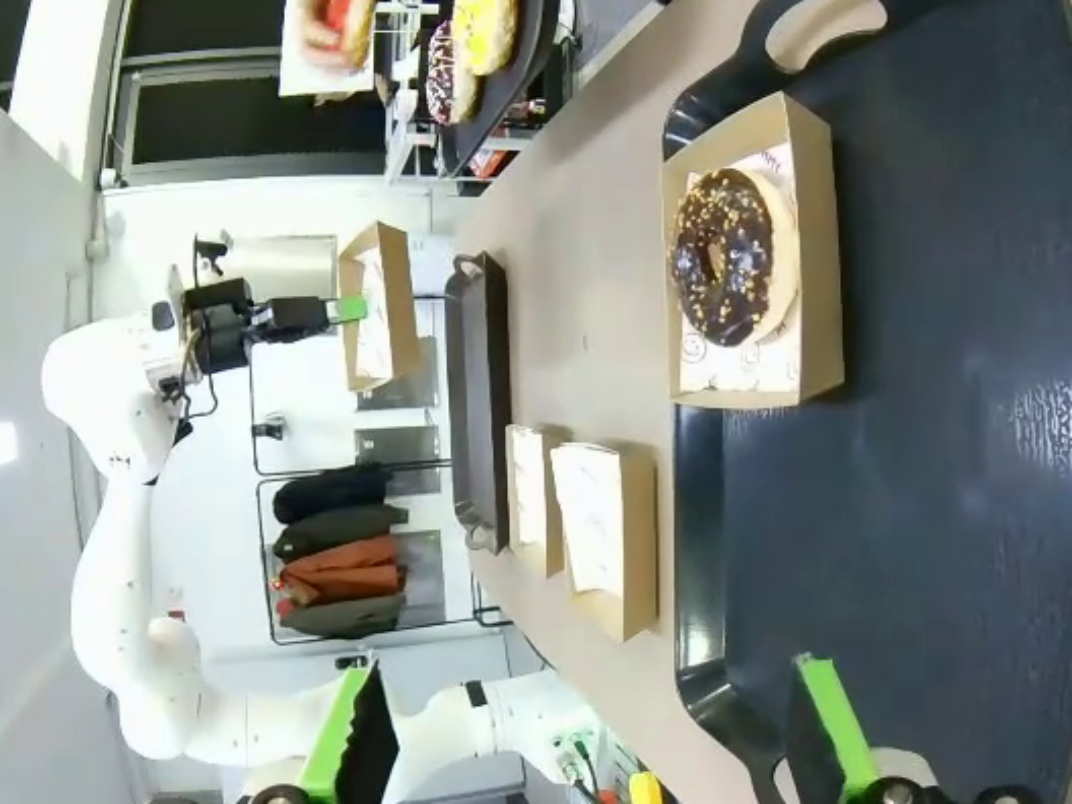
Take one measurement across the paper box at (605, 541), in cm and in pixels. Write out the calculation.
Real size ≈ 15.2 cm
Edge pixels: (602, 446), (608, 633)
Size in pixels = √((608 - 602)² + (633 - 446)²) = 187 px
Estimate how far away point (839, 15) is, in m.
0.291
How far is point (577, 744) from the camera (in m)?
1.067
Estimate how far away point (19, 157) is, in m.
2.659
